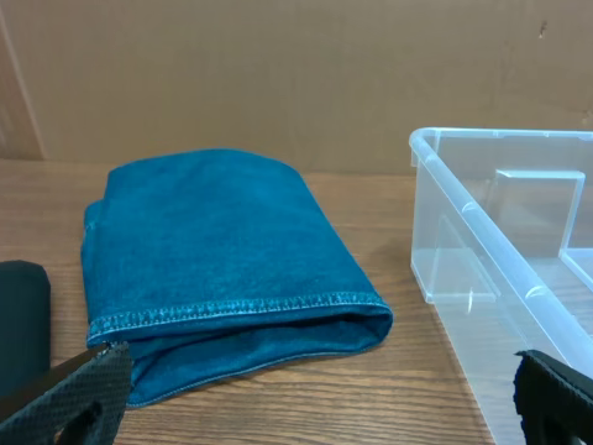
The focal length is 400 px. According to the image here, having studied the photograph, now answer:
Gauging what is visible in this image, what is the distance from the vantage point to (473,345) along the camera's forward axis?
0.26 metres

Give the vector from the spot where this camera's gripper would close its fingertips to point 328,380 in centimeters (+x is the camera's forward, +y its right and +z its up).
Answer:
(19.4, 1.8, -8.0)

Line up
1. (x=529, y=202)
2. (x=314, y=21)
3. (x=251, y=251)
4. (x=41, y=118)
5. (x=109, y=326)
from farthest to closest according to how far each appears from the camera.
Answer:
(x=41, y=118) → (x=314, y=21) → (x=529, y=202) → (x=251, y=251) → (x=109, y=326)

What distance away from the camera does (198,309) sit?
0.891 ft

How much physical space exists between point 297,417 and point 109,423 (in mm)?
198

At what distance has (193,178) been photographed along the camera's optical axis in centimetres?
43.9

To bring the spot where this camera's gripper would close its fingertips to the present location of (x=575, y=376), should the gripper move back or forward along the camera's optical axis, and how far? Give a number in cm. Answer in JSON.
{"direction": "back", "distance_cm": 2.1}

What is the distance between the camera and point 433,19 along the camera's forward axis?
0.51m

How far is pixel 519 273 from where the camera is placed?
18.4 cm

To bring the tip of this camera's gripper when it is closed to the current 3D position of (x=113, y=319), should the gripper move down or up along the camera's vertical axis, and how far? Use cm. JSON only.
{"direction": "down", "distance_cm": 2.7}

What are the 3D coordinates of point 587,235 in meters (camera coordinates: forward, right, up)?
(0.408, 0.312, -0.014)

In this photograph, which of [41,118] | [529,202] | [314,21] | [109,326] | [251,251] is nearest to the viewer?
[109,326]

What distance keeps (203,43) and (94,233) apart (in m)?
0.31

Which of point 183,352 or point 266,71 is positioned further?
point 266,71

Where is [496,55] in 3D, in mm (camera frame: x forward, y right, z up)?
(528, 272, 229)

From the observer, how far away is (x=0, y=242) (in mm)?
439

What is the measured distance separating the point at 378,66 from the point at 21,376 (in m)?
0.51

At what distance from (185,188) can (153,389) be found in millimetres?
209

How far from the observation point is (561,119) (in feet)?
1.85

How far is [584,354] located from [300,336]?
18.8 centimetres

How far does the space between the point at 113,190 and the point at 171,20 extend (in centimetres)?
25.4

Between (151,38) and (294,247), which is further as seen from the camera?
(151,38)

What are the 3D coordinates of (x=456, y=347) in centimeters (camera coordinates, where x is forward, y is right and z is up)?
(29.3, 12.0, -9.4)

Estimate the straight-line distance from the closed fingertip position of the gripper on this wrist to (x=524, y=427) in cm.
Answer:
5.0

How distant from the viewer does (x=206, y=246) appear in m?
0.33

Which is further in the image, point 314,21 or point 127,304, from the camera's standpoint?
point 314,21

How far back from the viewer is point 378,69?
547 millimetres
